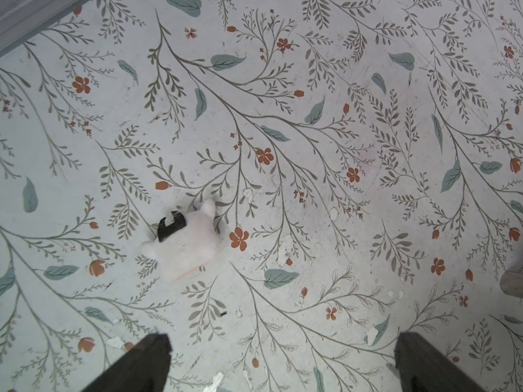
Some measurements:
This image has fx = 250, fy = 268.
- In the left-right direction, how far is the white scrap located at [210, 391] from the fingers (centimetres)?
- Left: 6.6 cm
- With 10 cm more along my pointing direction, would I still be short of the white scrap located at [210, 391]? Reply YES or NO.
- NO
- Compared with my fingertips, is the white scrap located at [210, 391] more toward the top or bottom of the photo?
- Bottom
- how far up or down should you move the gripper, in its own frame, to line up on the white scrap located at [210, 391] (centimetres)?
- Down: 13.9 cm
